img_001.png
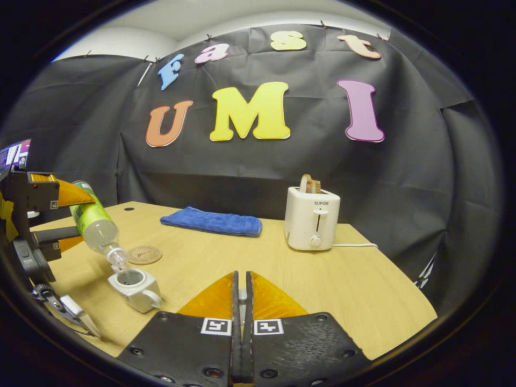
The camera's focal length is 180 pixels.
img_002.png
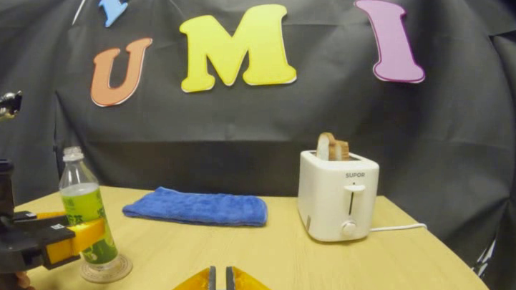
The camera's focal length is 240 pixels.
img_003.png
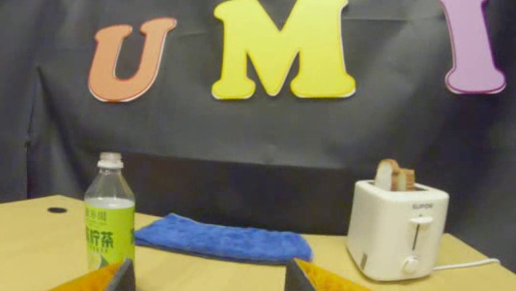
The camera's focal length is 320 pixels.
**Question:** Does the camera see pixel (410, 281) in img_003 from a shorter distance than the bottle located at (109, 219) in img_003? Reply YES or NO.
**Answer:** NO.

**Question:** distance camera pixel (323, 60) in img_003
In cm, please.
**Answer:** 68.2 cm.

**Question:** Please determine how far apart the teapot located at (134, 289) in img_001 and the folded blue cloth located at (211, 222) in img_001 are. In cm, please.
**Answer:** 42.7 cm.

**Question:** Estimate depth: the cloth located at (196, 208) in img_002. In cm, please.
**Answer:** 51.8 cm.

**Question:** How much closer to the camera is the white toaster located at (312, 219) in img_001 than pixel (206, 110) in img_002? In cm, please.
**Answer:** 25.4 cm.

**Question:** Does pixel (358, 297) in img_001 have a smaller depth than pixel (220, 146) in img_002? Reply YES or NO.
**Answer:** YES.

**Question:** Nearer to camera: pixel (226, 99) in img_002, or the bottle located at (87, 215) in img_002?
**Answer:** The bottle located at (87, 215) in img_002.

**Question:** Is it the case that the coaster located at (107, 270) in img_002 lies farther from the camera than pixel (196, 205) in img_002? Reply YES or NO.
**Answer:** NO.

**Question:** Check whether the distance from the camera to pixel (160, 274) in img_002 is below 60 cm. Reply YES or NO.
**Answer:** YES.

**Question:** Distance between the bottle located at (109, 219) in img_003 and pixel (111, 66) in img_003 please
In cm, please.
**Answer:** 72.4 cm.

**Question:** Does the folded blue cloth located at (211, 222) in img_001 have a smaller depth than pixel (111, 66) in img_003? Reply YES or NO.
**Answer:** YES.

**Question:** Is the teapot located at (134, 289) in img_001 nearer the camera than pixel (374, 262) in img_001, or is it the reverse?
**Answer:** The teapot located at (134, 289) in img_001.

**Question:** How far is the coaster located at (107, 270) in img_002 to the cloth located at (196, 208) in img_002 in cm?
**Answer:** 28.9 cm.

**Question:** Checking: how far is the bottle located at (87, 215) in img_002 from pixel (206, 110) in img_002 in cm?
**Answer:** 50.1 cm.

